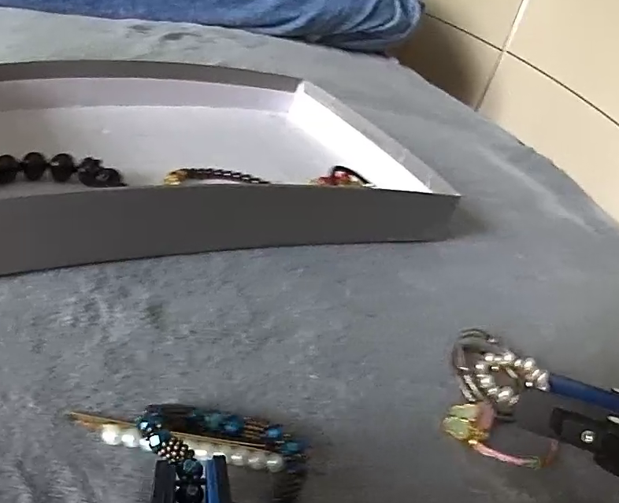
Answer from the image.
1. At what distance from the camera does point (476, 127) appear (inches)?
32.1
2. How far off is point (367, 494) from whoever took this picture (inches)?
5.6
3. What's the depth to point (12, 342) (inches)?
5.4
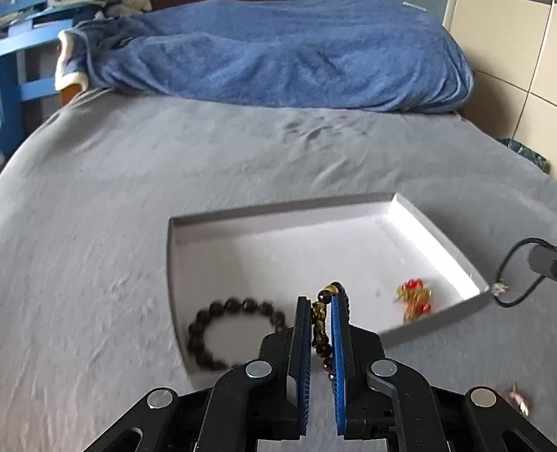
4. At what distance from the camera does point (269, 105) appear (inches)?
36.0
5. How far off is point (304, 38) from whoever took this picture (inches)?
37.4
6. What's the depth to point (447, 13) (inches)?
60.7
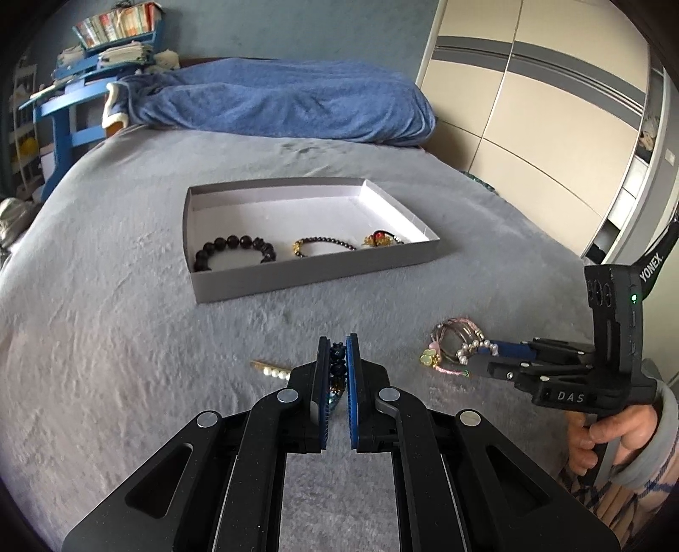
7. At what distance from the camera does point (225, 246) appear (inches)?
10.5
8. How far off is point (337, 323) from whoever took this picture (inches)?
9.0
9. What's the depth to point (461, 145) (inches)?
56.7
